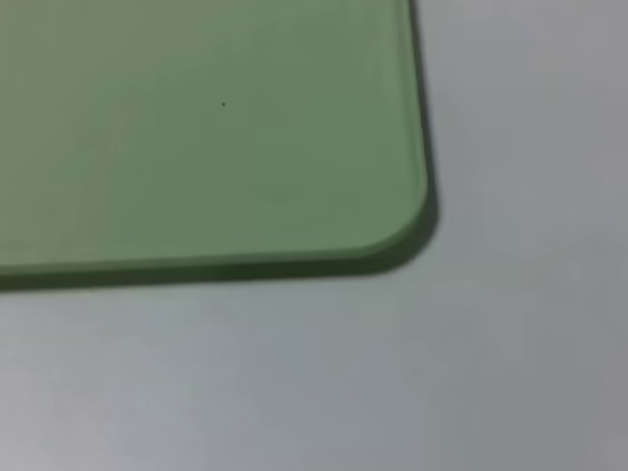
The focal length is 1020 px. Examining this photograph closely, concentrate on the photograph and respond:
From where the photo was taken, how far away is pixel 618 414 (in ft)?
1.22

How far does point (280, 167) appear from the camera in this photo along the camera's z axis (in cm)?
44.3

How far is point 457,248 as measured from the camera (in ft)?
1.38

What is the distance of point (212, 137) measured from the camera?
0.45 m

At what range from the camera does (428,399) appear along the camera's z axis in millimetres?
381

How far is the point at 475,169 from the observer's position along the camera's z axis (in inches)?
17.46

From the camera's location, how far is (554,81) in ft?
1.53

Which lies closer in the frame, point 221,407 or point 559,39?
point 221,407

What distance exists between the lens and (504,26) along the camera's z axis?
1.602 feet

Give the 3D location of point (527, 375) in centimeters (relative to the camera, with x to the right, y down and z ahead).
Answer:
(8.0, 5.3, 38.4)

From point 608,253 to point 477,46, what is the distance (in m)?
0.12

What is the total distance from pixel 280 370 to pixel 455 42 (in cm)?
18.8

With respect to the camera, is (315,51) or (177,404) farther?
(315,51)

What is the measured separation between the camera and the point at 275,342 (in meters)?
0.40

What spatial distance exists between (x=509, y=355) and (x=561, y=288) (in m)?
0.04

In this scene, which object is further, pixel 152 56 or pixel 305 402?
pixel 152 56

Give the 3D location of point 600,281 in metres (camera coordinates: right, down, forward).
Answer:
(0.113, 0.018, 0.408)

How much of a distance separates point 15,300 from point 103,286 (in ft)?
0.12

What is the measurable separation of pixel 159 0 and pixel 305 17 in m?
0.07

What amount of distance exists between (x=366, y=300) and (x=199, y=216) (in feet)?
0.26

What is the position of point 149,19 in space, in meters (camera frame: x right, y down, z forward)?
(-0.079, -0.104, 0.493)
